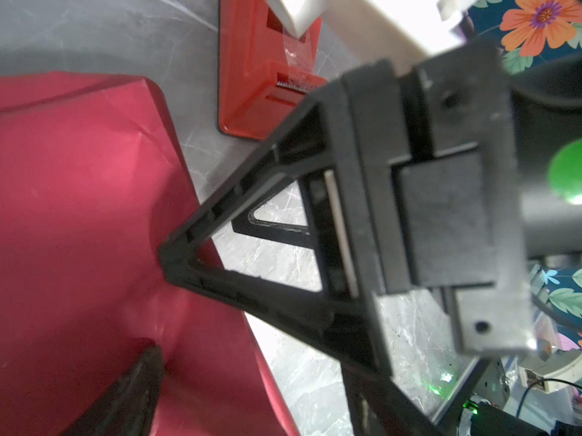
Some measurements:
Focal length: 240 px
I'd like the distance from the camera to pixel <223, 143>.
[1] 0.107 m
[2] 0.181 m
[2]
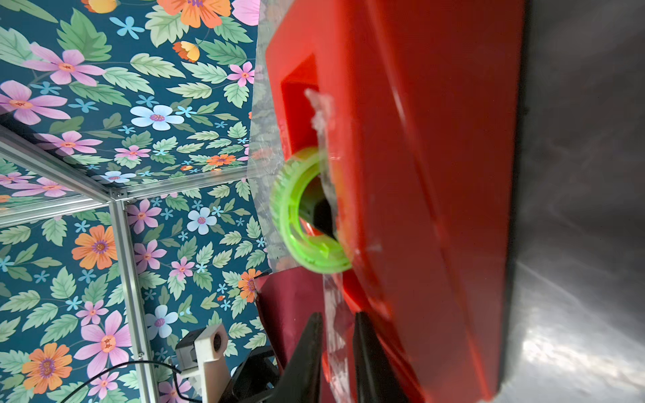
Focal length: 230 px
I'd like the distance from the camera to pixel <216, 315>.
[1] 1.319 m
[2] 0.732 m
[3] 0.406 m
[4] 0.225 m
[2]
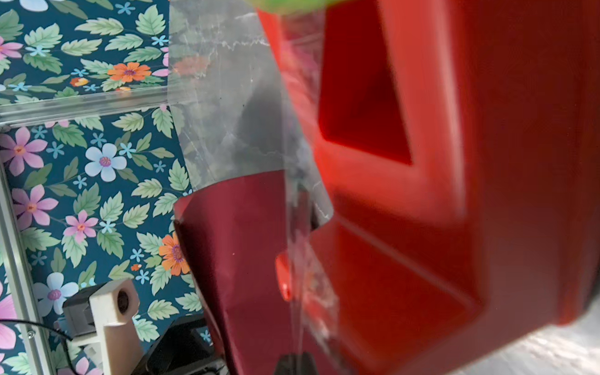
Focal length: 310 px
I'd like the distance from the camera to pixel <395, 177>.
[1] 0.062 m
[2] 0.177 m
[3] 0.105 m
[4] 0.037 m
[1]
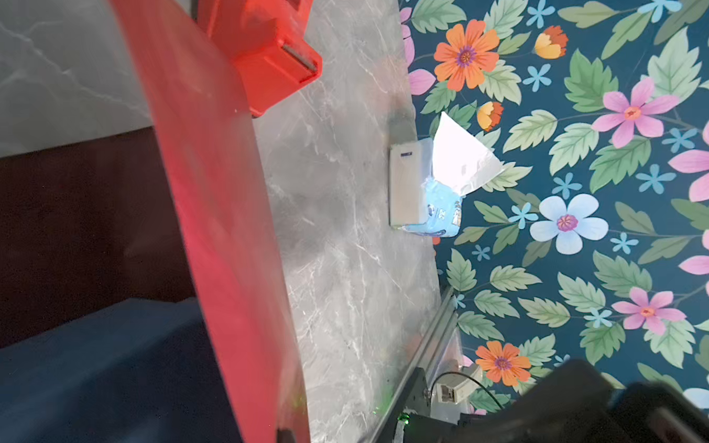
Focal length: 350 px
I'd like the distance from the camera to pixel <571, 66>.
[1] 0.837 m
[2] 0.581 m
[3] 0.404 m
[2]
